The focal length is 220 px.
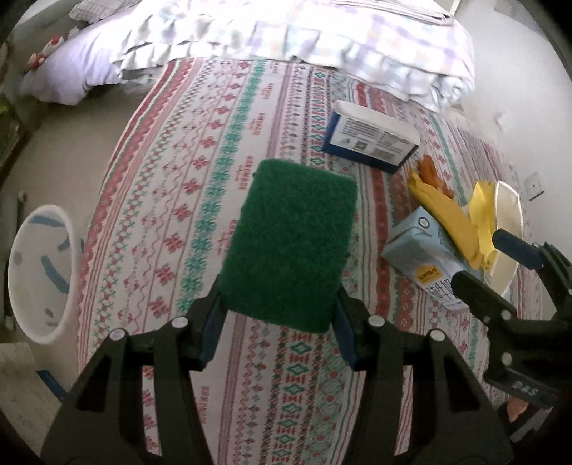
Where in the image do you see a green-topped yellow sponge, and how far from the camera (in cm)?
[289,243], 10.8 cm

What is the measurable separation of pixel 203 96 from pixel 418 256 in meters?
0.31

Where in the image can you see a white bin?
(39, 271)

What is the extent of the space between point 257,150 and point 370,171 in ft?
0.43

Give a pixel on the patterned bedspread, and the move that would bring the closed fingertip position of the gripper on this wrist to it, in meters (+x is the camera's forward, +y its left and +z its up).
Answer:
(171, 200), offset (0.060, 0.100, 0.060)

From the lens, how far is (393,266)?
0.636 ft

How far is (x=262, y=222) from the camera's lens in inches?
4.42

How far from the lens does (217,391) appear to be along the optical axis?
13.5 centimetres

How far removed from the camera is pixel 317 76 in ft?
0.95

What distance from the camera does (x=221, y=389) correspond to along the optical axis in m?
0.14

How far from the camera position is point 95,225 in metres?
0.17

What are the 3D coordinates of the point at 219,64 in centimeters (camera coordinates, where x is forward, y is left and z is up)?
(27.1, 9.2, 25.8)

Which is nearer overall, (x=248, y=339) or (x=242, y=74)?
(x=248, y=339)

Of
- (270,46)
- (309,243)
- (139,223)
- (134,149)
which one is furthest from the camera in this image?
(270,46)

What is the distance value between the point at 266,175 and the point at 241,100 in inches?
7.56

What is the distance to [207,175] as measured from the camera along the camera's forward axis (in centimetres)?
20.5

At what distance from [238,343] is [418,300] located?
181 millimetres

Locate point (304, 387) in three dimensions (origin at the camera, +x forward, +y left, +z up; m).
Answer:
(0.145, -0.023, -0.133)

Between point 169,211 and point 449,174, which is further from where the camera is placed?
point 449,174

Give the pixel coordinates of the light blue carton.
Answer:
(418, 250)

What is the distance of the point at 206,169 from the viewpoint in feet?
0.68
